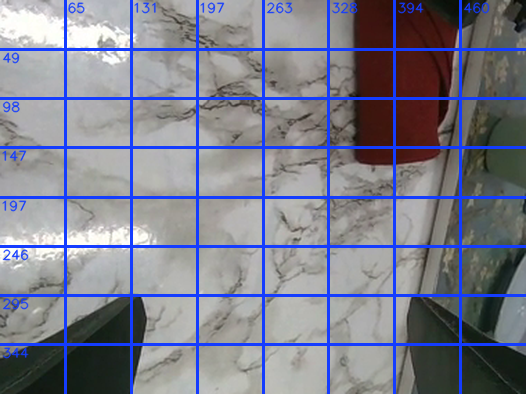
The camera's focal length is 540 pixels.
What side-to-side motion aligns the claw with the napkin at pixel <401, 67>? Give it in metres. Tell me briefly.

0.067 m right or so.

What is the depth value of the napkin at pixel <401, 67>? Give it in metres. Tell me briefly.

0.309 m.

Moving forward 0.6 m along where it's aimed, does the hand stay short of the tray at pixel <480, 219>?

No.

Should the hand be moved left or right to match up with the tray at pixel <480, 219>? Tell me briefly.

From what I can see, right.

